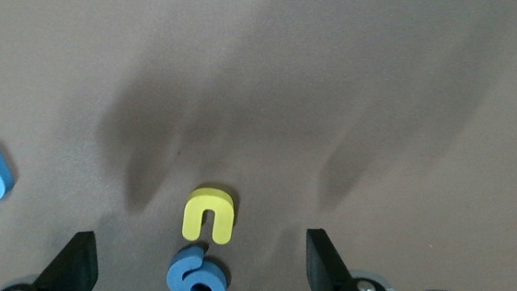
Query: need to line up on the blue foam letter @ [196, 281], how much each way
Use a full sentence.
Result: The in-plane displacement between the gripper axis and the blue foam letter @ [196, 281] amounts to 3 mm left and 26 mm down.
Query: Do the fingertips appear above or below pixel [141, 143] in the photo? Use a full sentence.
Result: The fingertips appear below pixel [141, 143] in the photo.
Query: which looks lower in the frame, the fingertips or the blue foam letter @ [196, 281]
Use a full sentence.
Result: The blue foam letter @ [196, 281] is lower in the frame.
